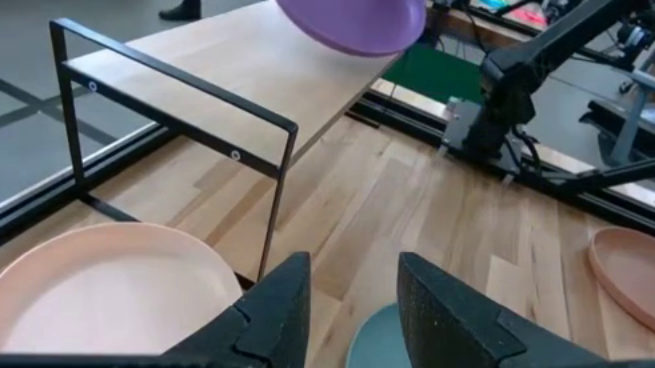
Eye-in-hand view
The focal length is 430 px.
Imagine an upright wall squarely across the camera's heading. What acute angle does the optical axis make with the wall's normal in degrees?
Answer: 36
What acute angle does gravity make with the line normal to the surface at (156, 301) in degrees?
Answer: 0
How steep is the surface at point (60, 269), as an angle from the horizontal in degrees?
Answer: 31
